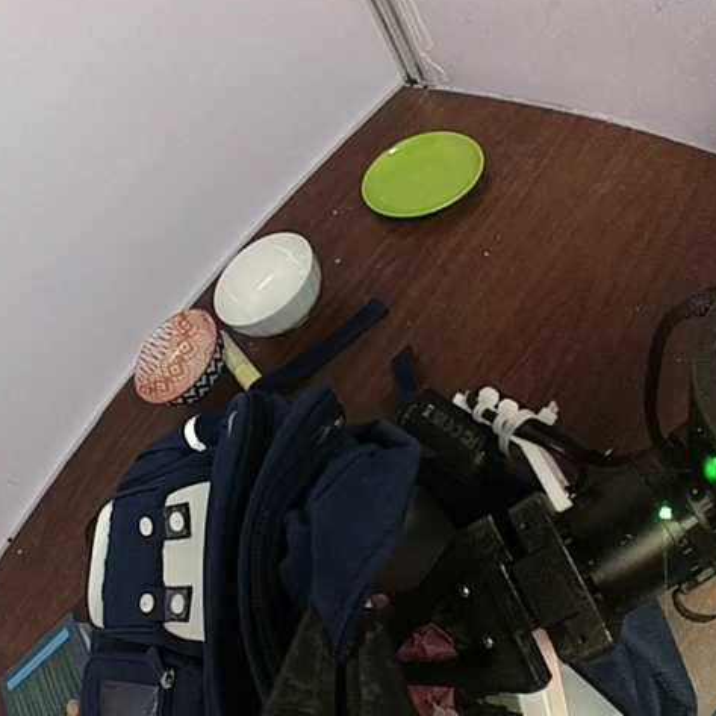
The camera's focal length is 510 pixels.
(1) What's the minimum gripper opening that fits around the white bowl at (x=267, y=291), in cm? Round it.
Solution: I'd say 12 centimeters.
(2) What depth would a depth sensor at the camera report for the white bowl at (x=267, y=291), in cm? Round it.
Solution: The camera is 52 centimeters from the white bowl at (x=267, y=291).
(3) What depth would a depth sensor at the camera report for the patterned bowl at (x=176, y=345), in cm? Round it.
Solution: Approximately 58 centimeters.
